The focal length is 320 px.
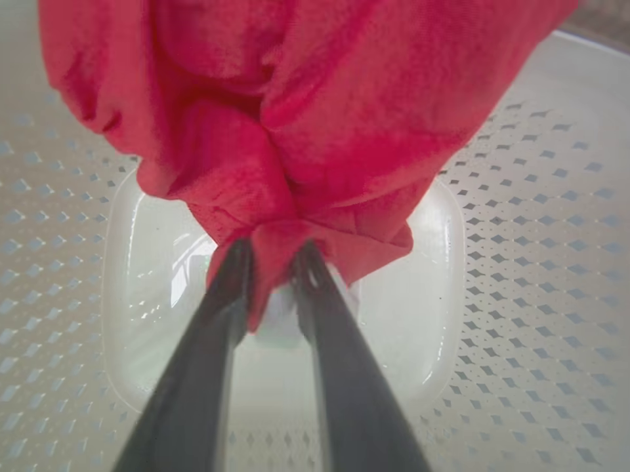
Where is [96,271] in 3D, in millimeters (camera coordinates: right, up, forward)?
(-138, -23, 191)

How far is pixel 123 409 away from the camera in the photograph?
201mm

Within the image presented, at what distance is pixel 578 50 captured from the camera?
0.11 metres

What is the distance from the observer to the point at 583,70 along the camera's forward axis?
0.12 m

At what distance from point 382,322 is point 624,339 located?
0.461 feet

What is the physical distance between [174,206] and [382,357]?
200 mm

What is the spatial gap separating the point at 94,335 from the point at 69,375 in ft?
0.10

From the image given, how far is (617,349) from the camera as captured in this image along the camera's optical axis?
0.549ft

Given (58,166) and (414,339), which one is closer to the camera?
(58,166)

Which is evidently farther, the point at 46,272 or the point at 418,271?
the point at 418,271

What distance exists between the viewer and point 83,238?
17.3cm

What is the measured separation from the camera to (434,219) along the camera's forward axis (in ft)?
0.86

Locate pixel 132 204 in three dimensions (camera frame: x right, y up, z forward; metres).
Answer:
(-0.125, 0.021, 0.209)

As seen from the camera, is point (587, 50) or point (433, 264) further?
point (433, 264)

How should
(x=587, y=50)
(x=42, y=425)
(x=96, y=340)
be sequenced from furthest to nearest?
(x=96, y=340)
(x=42, y=425)
(x=587, y=50)

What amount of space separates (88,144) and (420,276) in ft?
0.80

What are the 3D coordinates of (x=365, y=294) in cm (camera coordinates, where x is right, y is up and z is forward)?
(3.9, -4.6, 26.2)

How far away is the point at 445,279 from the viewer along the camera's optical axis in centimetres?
26.9

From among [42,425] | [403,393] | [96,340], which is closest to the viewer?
[42,425]

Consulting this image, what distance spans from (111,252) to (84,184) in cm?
6.1

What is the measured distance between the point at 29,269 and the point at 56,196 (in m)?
0.04

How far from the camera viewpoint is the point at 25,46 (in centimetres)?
8.9

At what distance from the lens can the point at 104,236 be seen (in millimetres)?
192
